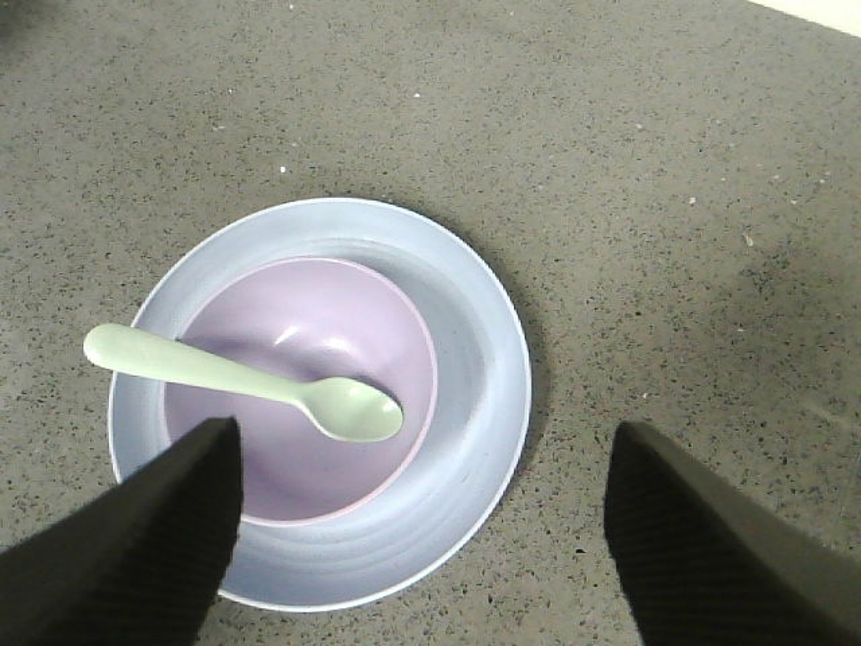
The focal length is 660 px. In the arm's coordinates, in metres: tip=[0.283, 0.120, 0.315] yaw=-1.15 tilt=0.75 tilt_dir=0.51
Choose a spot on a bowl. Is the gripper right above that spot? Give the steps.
Bowl: pixel (303, 319)
Where the gripper would land: (457, 530)
Error right in the picture ≈ -0.087 m
Error up in the picture ≈ 0.112 m
Picture right, in the arm's axes = (cos(yaw), sin(yaw)) = (cos(-1.15), sin(-1.15)) = (0.408, -0.913)
Picture up, in the arm's axes = (-sin(yaw), cos(yaw)) = (0.913, 0.408)
Move = error right · picture right + error up · picture up = -0.087 · (0.408, -0.913) + 0.112 · (0.913, 0.408) = (0.067, 0.125) m
Goal = tip + move = (0.283, 0.120) + (0.067, 0.125) = (0.350, 0.245) m
Distance to move = √(0.067² + 0.125²) = 0.142 m
Lined up (within 0.02 m)? 0.142 ≥ 0.02, so no
